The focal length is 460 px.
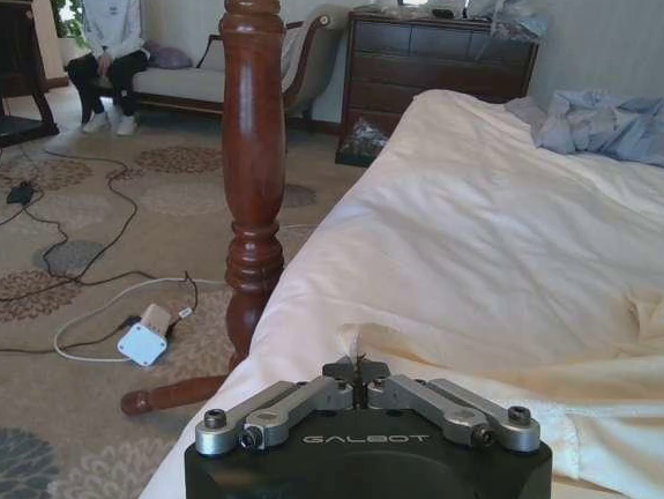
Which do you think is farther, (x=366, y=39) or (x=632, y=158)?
(x=366, y=39)

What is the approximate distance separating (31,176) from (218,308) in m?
1.627

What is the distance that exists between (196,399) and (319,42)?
8.155 ft

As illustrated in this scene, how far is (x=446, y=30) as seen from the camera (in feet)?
9.263

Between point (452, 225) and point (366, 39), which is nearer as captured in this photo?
point (452, 225)

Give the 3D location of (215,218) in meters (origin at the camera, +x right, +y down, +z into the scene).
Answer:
(-0.529, -0.138, 2.067)

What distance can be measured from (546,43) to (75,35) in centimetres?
436.5

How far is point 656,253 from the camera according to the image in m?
0.566

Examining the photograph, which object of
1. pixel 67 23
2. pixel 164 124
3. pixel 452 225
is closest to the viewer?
pixel 452 225

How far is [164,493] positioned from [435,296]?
27.7 cm

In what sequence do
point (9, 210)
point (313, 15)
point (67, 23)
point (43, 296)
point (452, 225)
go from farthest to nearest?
1. point (67, 23)
2. point (313, 15)
3. point (9, 210)
4. point (43, 296)
5. point (452, 225)

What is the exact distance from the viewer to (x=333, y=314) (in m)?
0.371

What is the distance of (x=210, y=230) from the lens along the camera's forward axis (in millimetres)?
1950

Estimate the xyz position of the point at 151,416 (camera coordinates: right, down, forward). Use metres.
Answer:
(-0.419, 0.388, 1.037)

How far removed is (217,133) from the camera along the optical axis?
343.9cm

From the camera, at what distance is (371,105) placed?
10.195 feet

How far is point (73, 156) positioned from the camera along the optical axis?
2.700m

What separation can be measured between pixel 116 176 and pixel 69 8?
3.115m

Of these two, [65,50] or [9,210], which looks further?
[65,50]

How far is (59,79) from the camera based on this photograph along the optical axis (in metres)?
4.525

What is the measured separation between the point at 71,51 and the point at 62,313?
4.418m

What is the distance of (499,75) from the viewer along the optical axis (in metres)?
2.851

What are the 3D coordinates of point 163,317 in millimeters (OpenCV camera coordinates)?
(-475, 191, 1270)
